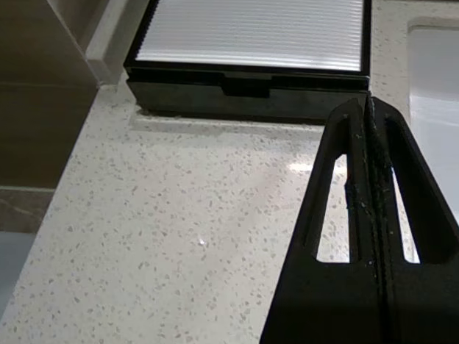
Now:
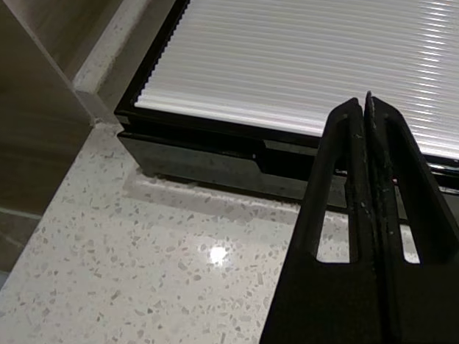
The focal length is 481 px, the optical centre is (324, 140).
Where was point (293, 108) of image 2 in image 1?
[241, 51]
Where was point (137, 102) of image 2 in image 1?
[137, 57]
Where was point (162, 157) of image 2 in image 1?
[157, 94]
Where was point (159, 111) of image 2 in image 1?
[152, 61]
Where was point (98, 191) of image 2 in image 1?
[111, 128]
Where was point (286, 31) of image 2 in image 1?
[232, 5]
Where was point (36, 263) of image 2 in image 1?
[75, 177]
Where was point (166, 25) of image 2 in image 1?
[149, 8]
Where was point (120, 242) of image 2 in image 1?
[132, 157]
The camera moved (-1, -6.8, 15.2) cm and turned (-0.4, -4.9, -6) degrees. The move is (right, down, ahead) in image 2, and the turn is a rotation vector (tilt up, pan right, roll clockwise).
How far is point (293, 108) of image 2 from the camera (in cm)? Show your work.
In image 1: (241, 51)
Lens distortion: small
With the camera's turn undone = (241, 51) rotated by (0.4, 4.9, 6) degrees = (292, 42)
Shift in y = 42 − 108 = -66 px
Pixels from centre = 42 − 140 = -98 px
Depth = (focal length × move down − pixels from centre × move ahead) ÷ shift = (481 × (-6.8) − (-98) × 15.2) ÷ (-66) = (-3270.8 − (-1489.6)) ÷ (-66) = -1781.2 ÷ (-66) = 27.0 cm
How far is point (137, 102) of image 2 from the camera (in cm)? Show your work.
In image 1: (137, 57)
Lens distortion: small
With the camera's turn undone = (137, 57) rotated by (0.4, 4.9, 6) degrees = (192, 39)
Shift in y = 39 − 102 = -63 px
Pixels from centre = 39 − 140 = -101 px
Depth = (focal length × move down − pixels from centre × move ahead) ÷ shift = (481 × (-6.8) − (-101) × 15.2) ÷ (-63) = (-3270.8 − (-1535.2)) ÷ (-63) = -1735.6 ÷ (-63) = 27.5 cm
